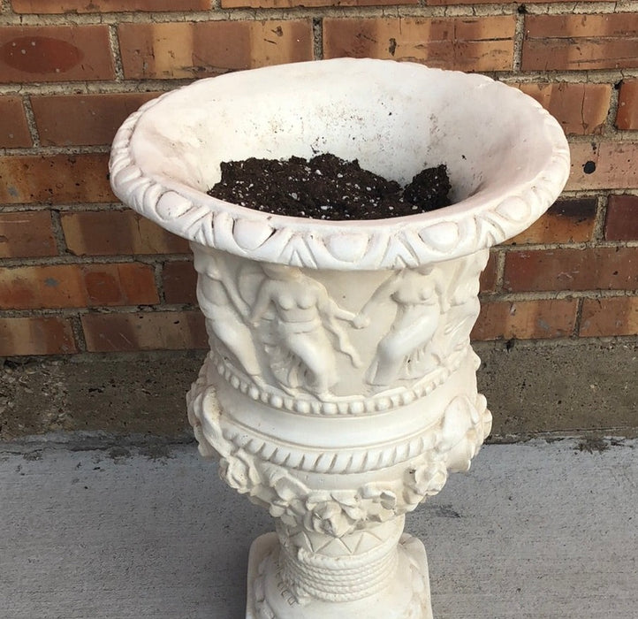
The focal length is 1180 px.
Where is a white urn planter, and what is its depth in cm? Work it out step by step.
Location: (340, 307)
Opposite edges: (331, 616), (349, 59)
Apparent size = sqrt((349 - 331)^2 + (616 - 59)^2) = 557 px
Real size ≈ 51.7 cm
Depth = focal length * real size / apparent size = 1180 * 51.7 / 557 = 109.5 cm
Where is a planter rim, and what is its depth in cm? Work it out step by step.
Location: (343, 235)
Opposite edges: (113, 189), (558, 193)
Apparent size = sqrt((558 - 113)^2 + (193 - 189)^2) = 445 px
Real size ≈ 35.2 cm
Depth = focal length * real size / apparent size = 1180 * 35.2 / 445 = 93.3 cm
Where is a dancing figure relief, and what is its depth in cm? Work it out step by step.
Location: (301, 329)
Opposite edges: (273, 263), (328, 393)
Apparent size = sqrt((328 - 273)^2 + (393 - 263)^2) = 141 px
Real size ≈ 12.1 cm
Depth = focal length * real size / apparent size = 1180 * 12.1 / 141 = 101.3 cm
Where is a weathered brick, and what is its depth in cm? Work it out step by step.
Location: (210, 46)
Opposite edges: (122, 53), (311, 39)
Apparent size = sqrt((311 - 122)^2 + (53 - 39)^2) = 190 px
Real size ≈ 21.3 cm
Depth = focal length * real size / apparent size = 1180 * 21.3 / 190 = 132.3 cm
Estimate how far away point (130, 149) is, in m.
1.015
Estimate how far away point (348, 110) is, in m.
1.173
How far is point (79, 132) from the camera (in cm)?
137.5
